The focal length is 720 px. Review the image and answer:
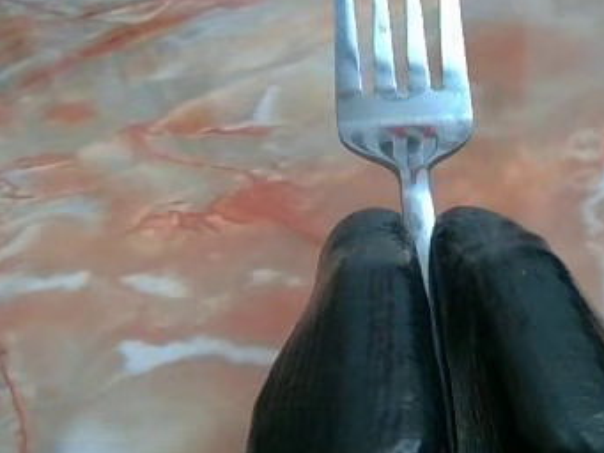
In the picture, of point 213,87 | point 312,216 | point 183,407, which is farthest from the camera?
point 213,87

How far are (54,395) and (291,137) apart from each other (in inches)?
5.52

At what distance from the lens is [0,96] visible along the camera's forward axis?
38.7cm

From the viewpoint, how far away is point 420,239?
10.6 cm

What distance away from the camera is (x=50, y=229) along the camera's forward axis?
0.260 metres

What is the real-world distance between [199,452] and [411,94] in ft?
0.298

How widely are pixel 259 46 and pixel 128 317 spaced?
19.7 cm

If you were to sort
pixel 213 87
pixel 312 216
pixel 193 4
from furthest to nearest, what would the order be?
pixel 193 4 → pixel 213 87 → pixel 312 216

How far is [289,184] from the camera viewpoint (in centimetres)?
25.1

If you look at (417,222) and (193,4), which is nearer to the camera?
(417,222)

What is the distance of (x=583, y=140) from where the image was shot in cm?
23.4

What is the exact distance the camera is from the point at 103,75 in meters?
0.380

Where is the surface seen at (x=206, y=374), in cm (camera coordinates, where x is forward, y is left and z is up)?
(17.8, 2.5, -3.8)

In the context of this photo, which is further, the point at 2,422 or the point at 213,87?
the point at 213,87

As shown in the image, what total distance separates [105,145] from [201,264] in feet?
0.383

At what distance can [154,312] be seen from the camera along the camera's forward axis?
0.670ft

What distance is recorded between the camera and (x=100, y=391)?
181 millimetres

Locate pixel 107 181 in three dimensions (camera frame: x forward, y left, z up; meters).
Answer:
(0.284, 0.077, 0.017)

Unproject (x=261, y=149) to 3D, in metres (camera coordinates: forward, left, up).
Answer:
(0.279, 0.016, 0.029)

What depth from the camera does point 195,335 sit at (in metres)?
0.192

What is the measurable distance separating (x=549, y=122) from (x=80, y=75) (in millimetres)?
251

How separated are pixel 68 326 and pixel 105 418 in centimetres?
4.4

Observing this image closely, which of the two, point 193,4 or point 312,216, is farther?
point 193,4
